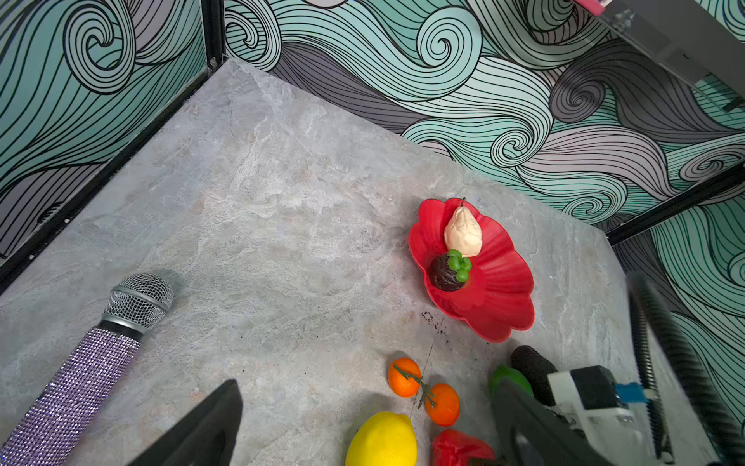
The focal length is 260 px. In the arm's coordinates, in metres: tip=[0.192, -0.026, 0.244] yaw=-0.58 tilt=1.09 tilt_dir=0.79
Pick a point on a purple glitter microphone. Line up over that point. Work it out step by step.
Purple glitter microphone: pixel (60, 408)
Going straight down, the gripper lands at: (283, 416)
Offset right in the image: about -0.172 m
Offset up in the image: about 0.003 m
Image right, in the arm's axes = (cos(yaw), sin(yaw)) = (cos(-0.58), sin(-0.58)) = (0.836, -0.548)
Image up, in the arm's axes = (-sin(yaw), cos(yaw)) = (0.548, 0.836)
Move = offset right * image right + offset up * image up = -0.172 * (0.836, -0.548) + 0.003 * (0.548, 0.836) = (-0.142, 0.097) m
Target = tip + move = (0.192, -0.026) + (-0.142, 0.097) = (0.050, 0.071) m
Distance to move = sqrt((-0.142)^2 + 0.097^2) = 0.172 m
Lined up before moving (within 0.02 m)? 0.172 >= 0.02, so no
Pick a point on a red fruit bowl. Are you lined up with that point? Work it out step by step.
Red fruit bowl: pixel (492, 303)
Going straight down, the gripper lands at: (283, 416)
Offset right in the image: about 0.335 m
Offset up in the image: about 0.160 m
Image right, in the arm's axes = (cos(yaw), sin(yaw)) = (cos(-0.58), sin(-0.58)) = (0.836, -0.548)
Image up, in the arm's axes = (-sin(yaw), cos(yaw)) = (0.548, 0.836)
Move = offset right * image right + offset up * image up = 0.335 * (0.836, -0.548) + 0.160 * (0.548, 0.836) = (0.368, -0.050) m
Target = tip + move = (0.192, -0.026) + (0.368, -0.050) = (0.560, -0.076) m
Distance to move = sqrt(0.368^2 + (-0.050)^2) = 0.371 m
Lined up (within 0.02 m)? 0.371 >= 0.02, so no
